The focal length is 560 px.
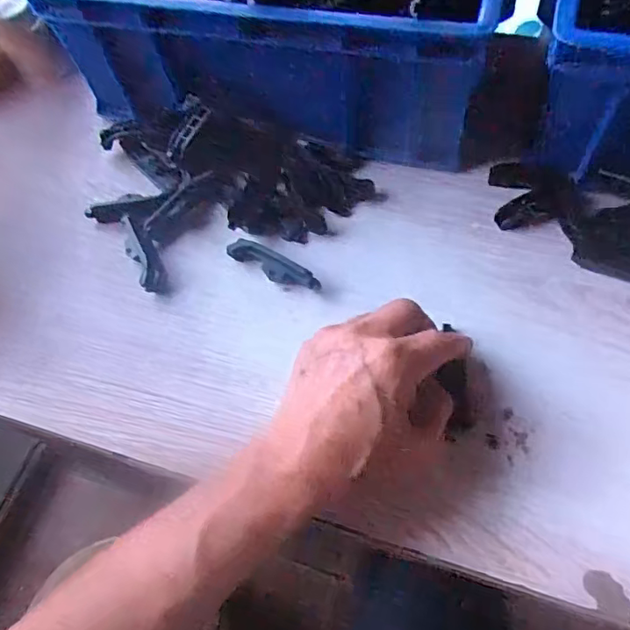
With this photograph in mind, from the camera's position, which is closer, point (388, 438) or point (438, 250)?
point (388, 438)

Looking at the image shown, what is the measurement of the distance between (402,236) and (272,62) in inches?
6.60

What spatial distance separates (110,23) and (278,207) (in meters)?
0.175

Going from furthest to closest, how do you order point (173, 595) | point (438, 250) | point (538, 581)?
point (438, 250) → point (538, 581) → point (173, 595)

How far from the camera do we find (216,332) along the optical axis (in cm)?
40.4

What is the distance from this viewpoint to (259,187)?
44.1cm

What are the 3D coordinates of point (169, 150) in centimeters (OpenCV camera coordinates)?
(-11.4, -12.9, 44.0)

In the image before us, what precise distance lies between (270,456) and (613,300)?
10.17 inches

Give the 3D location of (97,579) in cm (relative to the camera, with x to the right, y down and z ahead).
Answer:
(-10.6, 13.0, 27.5)

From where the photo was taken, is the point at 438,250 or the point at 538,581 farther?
the point at 438,250

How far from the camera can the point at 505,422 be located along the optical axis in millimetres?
350

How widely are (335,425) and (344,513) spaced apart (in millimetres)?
47

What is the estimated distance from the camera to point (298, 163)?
44.6cm

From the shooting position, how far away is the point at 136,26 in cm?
40.1

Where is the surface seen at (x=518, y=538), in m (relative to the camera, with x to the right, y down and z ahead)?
(0.116, 0.127, 0.320)

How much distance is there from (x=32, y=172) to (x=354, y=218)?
14.60 inches

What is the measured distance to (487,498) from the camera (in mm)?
331

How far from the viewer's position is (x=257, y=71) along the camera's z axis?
43.5 centimetres

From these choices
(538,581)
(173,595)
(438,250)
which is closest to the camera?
(173,595)

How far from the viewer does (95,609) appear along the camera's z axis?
0.265 m

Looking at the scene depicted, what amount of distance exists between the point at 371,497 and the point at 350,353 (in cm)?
7.7

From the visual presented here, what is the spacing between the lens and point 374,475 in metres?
0.295

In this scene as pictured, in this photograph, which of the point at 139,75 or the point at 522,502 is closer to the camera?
the point at 522,502
